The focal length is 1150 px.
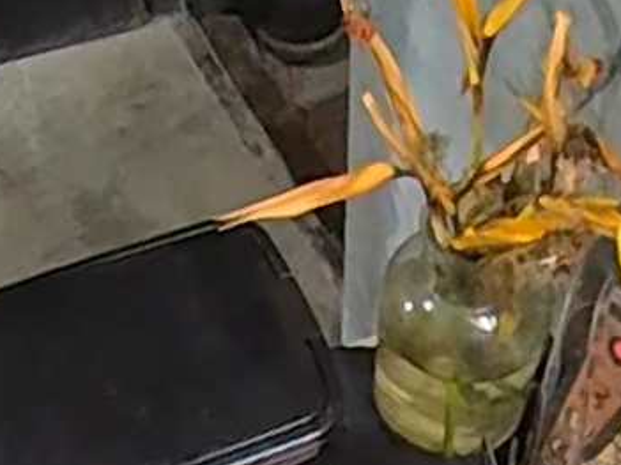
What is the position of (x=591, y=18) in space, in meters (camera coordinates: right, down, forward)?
(0.159, -0.122, 0.681)

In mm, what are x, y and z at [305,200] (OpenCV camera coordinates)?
(-3, -16, 597)

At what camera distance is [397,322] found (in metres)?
0.741

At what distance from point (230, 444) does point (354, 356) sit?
13.00 inches

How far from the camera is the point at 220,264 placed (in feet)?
1.920

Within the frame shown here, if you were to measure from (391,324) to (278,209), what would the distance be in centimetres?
18.1

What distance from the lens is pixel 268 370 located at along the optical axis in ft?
1.785

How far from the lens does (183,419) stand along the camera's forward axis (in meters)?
0.553

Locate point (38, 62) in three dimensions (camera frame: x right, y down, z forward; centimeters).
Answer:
(-52.0, -32.4, 216.2)

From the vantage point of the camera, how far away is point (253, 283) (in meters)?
0.569

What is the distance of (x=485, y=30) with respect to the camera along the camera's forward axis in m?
0.634

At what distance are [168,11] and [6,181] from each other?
0.525 m

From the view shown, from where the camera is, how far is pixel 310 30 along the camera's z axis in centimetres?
264.1

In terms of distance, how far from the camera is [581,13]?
26.76 inches

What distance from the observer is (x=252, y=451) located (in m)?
0.511
